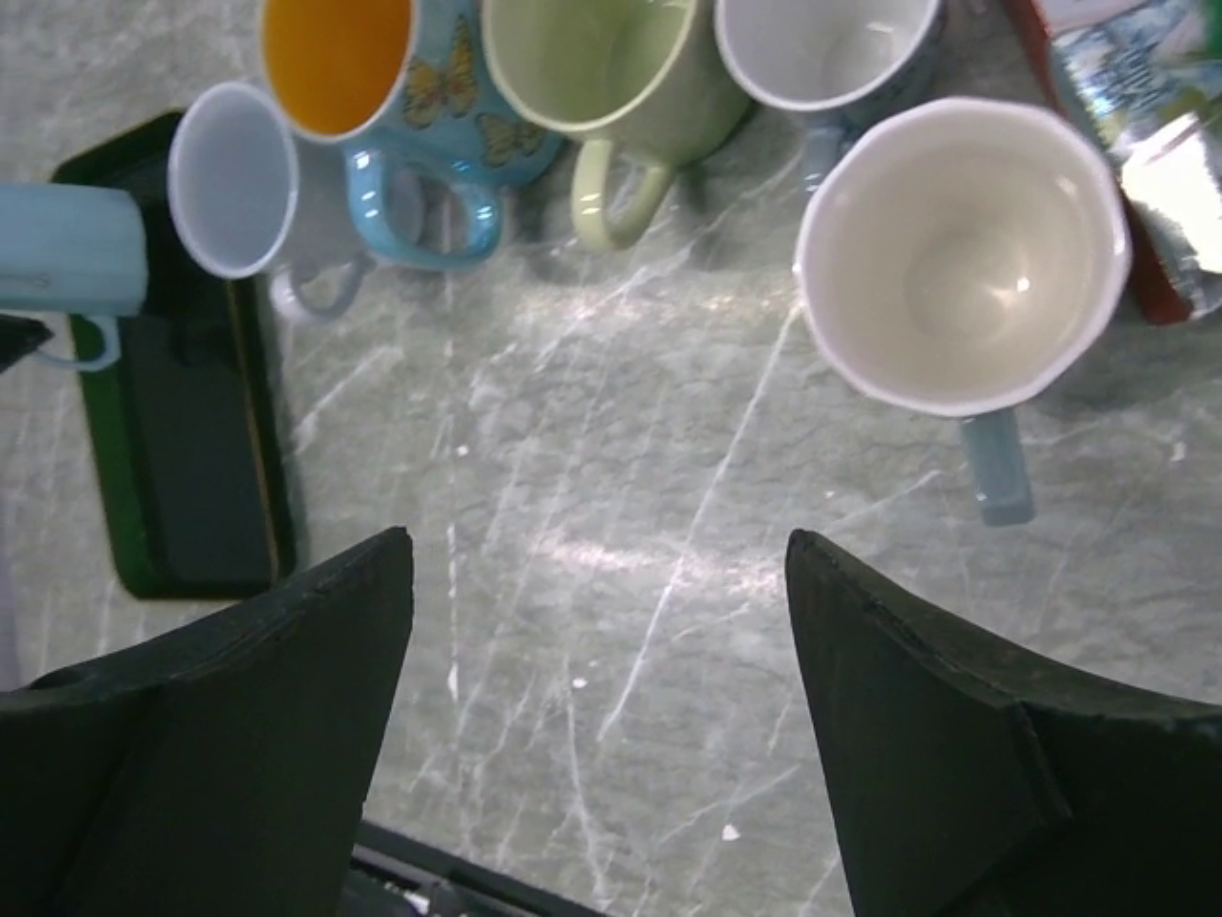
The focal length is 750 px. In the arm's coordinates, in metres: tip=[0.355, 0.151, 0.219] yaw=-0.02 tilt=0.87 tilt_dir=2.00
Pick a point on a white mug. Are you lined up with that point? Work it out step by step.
White mug: pixel (965, 256)
Spot straight below the gripper: (830, 451)
Offset right in the image ≈ 0.051 m
Offset up in the image ≈ 0.080 m
Image right, in the arm's axes = (cos(yaw), sin(yaw)) = (cos(-0.02), sin(-0.02)) = (1.000, -0.020)
Image up, in the arm's axes = (-sin(yaw), cos(yaw)) = (0.020, 1.000)
Move = offset right × image right + offset up × image up = 0.051 × (1.000, -0.020) + 0.080 × (0.020, 1.000) = (0.053, 0.079) m
Goal = tip + move = (0.355, 0.151) + (0.053, 0.079) = (0.408, 0.230) m
Length of the move = √(0.053² + 0.079²) = 0.095 m
Lined up (within 0.02 m)? 0.095 ≥ 0.02, so no
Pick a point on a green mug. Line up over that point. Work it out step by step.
Green mug: pixel (625, 77)
Spot straight below the gripper: (830, 451)
Offset right in the image ≈ -0.095 m
Offset up in the image ≈ 0.170 m
Image right, in the arm's axes = (cos(yaw), sin(yaw)) = (cos(-0.02), sin(-0.02)) = (1.000, -0.020)
Image up, in the arm's axes = (-sin(yaw), cos(yaw)) = (0.020, 1.000)
Move = offset right × image right + offset up × image up = -0.095 × (1.000, -0.020) + 0.170 × (0.020, 1.000) = (-0.092, 0.172) m
Goal = tip + move = (0.355, 0.151) + (-0.092, 0.172) = (0.263, 0.323) m
Length of the move = √((-0.092)² + 0.172²) = 0.195 m
Lined up already (within 0.02 m)? 0.195 ≥ 0.02, so no
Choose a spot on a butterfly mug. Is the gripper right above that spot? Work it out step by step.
Butterfly mug: pixel (413, 65)
Spot straight below the gripper: (830, 451)
Offset right in the image ≈ -0.125 m
Offset up in the image ≈ 0.144 m
Image right, in the arm's axes = (cos(yaw), sin(yaw)) = (cos(-0.02), sin(-0.02)) = (1.000, -0.020)
Image up, in the arm's axes = (-sin(yaw), cos(yaw)) = (0.020, 1.000)
Move = offset right × image right + offset up × image up = -0.125 × (1.000, -0.020) + 0.144 × (0.020, 1.000) = (-0.122, 0.146) m
Goal = tip + move = (0.355, 0.151) + (-0.122, 0.146) = (0.233, 0.297) m
Length of the move = √((-0.122)² + 0.146²) = 0.190 m
Lined up (within 0.02 m)? 0.190 ≥ 0.02, so no
